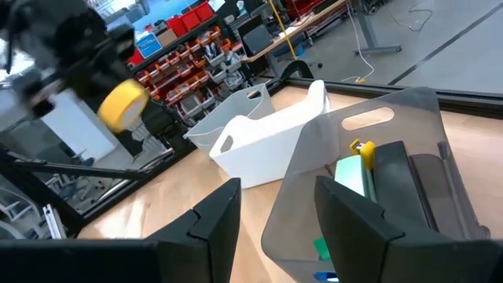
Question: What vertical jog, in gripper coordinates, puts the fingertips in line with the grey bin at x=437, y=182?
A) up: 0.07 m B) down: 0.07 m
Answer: B)

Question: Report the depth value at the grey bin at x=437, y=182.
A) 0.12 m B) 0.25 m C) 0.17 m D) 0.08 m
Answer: B)

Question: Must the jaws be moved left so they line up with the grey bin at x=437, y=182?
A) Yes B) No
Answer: B)

